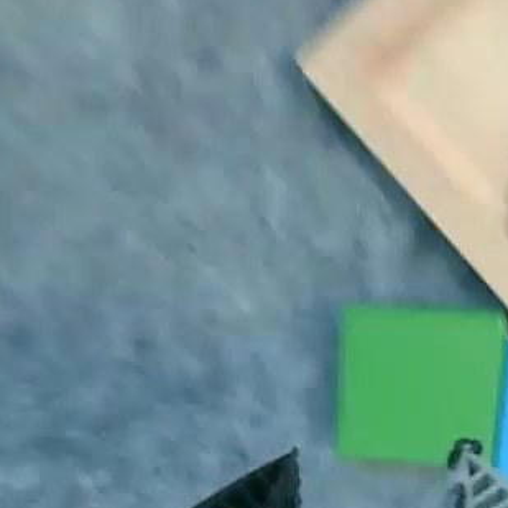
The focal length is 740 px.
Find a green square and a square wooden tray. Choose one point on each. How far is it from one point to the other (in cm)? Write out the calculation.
Green square: pixel (421, 370), depth ≈ 16.4 cm
Square wooden tray: pixel (447, 66), depth ≈ 16.0 cm
Gap across the image ≈ 6.5 cm
Depth gap = 16.4 - 16.0 = 0.4 cm
Straight-line distance = sqrt(gap across the image^2 + depth gap^2) = sqrt(6.5^2 + 0.4^2) = 6.5 cm
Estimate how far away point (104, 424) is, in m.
0.18
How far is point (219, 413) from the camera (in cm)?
18.1
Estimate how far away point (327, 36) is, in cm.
16.2
